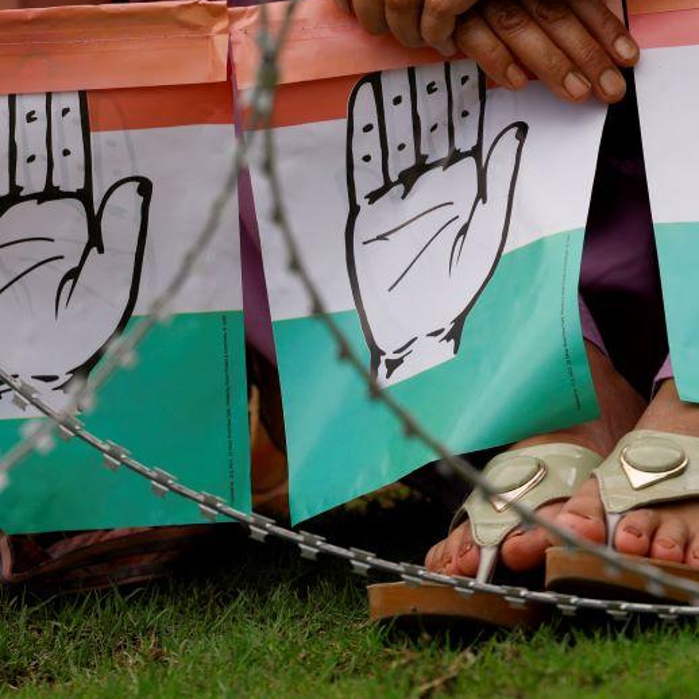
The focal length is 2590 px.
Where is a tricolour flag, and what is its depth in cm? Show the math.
Location: (413, 248)
Opposite edges: (385, 39), (428, 458)
Size in the image = sqrt((428 - 385)^2 + (458 - 39)^2) = 421 px
Physical size: about 17.6 cm
Depth = focal length * physical size / size in the image = 2590 * 17.6 / 421 = 108.3 cm
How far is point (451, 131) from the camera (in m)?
1.10
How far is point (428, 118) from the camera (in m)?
1.10
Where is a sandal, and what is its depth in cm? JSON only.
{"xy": [687, 479], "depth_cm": 101.4}
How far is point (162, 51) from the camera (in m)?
1.09
